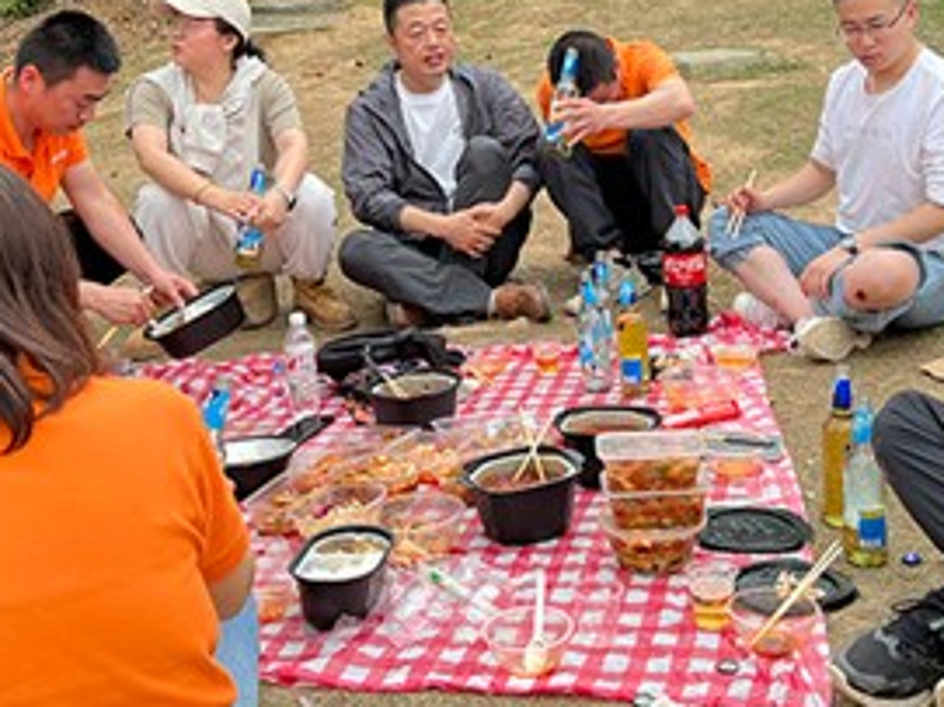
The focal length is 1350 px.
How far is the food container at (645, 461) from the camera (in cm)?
331.1
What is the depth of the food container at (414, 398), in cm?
403.5
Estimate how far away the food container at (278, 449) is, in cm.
376.8
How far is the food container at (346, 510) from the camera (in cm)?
364.3
